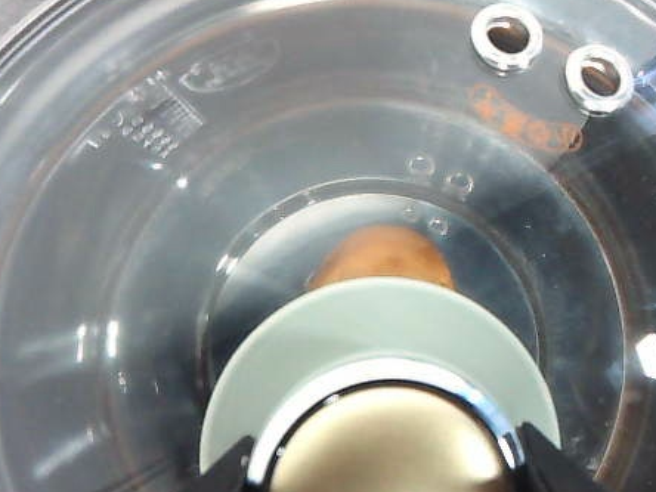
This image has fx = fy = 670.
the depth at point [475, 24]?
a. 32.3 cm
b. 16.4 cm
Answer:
b
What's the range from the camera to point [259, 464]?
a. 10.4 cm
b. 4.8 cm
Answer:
a
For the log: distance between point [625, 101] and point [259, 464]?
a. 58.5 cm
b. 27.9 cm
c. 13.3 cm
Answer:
c
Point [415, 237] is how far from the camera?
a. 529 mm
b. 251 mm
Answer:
b
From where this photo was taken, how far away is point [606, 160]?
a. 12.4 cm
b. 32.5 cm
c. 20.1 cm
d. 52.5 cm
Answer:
c
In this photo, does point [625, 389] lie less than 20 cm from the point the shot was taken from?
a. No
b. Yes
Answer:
a
